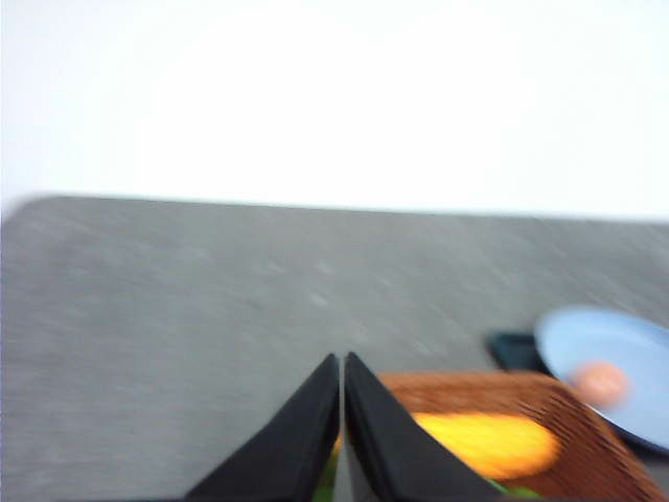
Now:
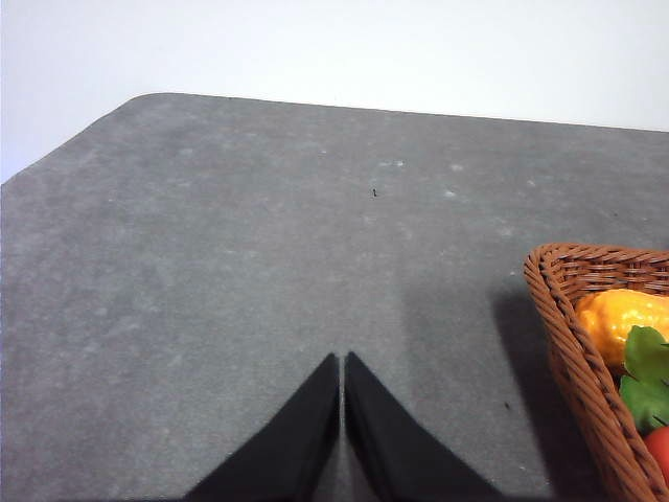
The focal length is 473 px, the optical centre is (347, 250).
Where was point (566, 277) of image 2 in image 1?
hidden
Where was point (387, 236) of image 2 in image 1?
[261, 352]
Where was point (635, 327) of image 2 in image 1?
hidden
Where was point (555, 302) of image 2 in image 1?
hidden
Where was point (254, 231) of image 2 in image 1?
[142, 360]
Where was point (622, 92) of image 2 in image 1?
[458, 188]
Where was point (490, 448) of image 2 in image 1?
out of view
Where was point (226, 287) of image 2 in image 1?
[116, 425]
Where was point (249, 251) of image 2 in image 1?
[137, 383]
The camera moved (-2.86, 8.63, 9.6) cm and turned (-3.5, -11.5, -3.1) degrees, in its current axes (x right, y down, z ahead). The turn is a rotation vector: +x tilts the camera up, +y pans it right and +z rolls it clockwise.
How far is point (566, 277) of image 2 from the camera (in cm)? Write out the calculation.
Match in image 1: hidden, so can't triangulate
Depth ≈ 29.1 cm
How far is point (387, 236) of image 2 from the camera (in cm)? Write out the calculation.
Match in image 1: (261, 352)
Lens distortion: small
Without the rotation = (261, 352) rotated by (3.5, 11.5, 3.1) degrees = (353, 318)
Disparity in y = 318 - 236 = 82 px
Pixels from centre = 318 - 250 = 68 px
Depth = (focal length · move down - pixels from centre · move ahead) / disparity = (473 · 8.63 - 68 · 9.6) / 82 = (4081.99 - 652.8) / 82 = 3429.19 / 82 = 41.8 cm
